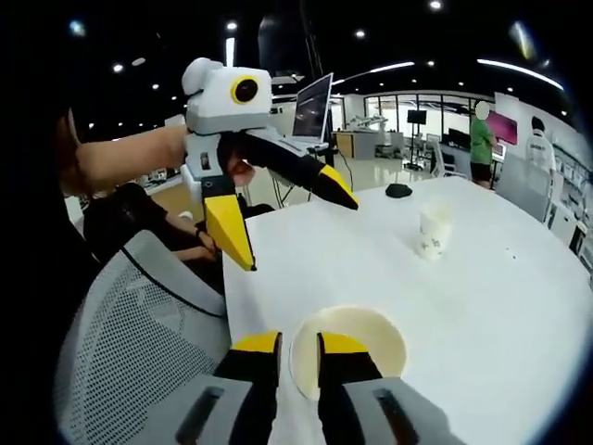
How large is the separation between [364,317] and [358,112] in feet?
21.280

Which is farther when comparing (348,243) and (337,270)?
(348,243)

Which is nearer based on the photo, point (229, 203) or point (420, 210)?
point (229, 203)

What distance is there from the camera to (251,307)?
0.273 metres

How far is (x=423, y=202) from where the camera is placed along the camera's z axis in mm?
516

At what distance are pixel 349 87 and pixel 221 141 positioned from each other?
6311 mm

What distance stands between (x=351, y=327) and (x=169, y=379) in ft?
0.628

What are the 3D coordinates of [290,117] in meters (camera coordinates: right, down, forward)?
(-0.221, -3.605, 4.931)

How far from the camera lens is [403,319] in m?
0.221

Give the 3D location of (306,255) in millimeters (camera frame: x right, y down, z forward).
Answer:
(15, 29, 364)

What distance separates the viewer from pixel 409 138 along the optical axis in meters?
4.039

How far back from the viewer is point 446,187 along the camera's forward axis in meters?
0.635

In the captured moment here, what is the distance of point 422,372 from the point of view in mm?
151

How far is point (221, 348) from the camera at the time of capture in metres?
0.217

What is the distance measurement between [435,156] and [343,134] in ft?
10.628

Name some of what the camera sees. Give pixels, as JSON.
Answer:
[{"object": "grey mesh chair", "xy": [139, 324]}]

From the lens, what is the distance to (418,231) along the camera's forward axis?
38.8 cm

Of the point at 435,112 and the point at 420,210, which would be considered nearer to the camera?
the point at 420,210
